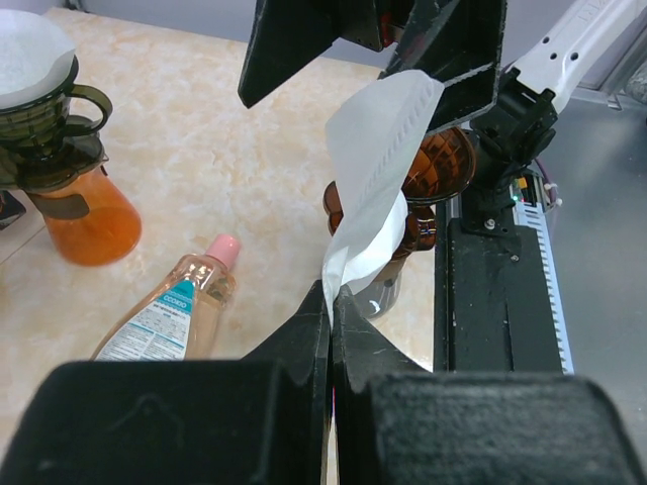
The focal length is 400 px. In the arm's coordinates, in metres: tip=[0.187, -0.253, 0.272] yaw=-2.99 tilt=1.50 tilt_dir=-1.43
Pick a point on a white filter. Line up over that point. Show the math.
White filter: pixel (376, 131)
Where the gripper would land: (331, 294)
Offset right in the picture: about 0.009 m
Offset up in the picture: about 0.022 m
Picture right, in the arm's axes = (cos(yaw), sin(yaw)) = (cos(-2.99), sin(-2.99)) = (-0.989, -0.151)
Picture up, in the arm's axes = (-sin(yaw), cos(yaw)) = (0.151, -0.989)
Move = offset right * picture right + offset up * picture up = 0.009 * (-0.989, -0.151) + 0.022 * (0.151, -0.989) = (-0.006, -0.023) m
Goal = tip + move = (0.187, -0.253) + (-0.006, -0.023) = (0.181, -0.276) m
Distance to move = sqrt((-0.006)^2 + (-0.023)^2) = 0.024 m
Lined up before moving (within 0.02 m)? 0.024 >= 0.02, so no
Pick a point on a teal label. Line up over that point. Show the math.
Teal label: pixel (178, 297)
Where the gripper would land: (331, 294)
Offset right in the picture: about -0.129 m
Offset up in the picture: about 0.100 m
Picture right, in the arm's axes = (cos(yaw), sin(yaw)) = (cos(-2.99), sin(-2.99)) = (-0.989, -0.151)
Picture up, in the arm's axes = (-sin(yaw), cos(yaw)) = (0.151, -0.989)
Move = offset right * picture right + offset up * picture up = -0.129 * (-0.989, -0.151) + 0.100 * (0.151, -0.989) = (0.143, -0.079) m
Goal = tip + move = (0.187, -0.253) + (0.143, -0.079) = (0.330, -0.332) m
Distance to move = sqrt(0.143^2 + (-0.079)^2) = 0.163 m
Lined up before moving (within 0.02 m)? 0.163 >= 0.02, so no
